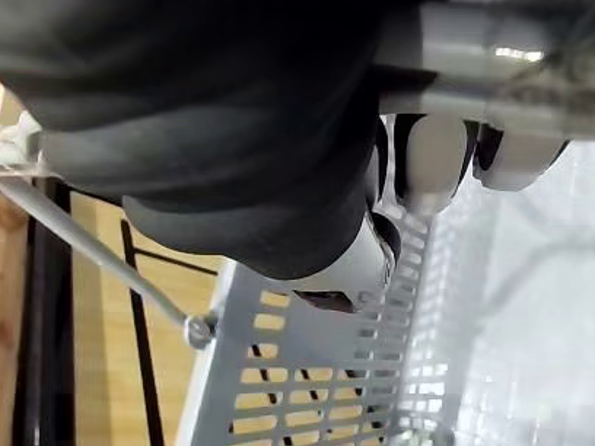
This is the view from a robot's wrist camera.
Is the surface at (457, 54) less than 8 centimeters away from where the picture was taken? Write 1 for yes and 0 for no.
1

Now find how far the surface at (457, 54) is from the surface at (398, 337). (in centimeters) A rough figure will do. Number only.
31

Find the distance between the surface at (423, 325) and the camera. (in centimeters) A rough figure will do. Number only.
35

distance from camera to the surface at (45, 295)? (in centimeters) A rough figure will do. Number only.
65

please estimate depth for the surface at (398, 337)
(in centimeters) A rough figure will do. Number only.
35

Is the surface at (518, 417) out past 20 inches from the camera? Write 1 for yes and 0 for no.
0

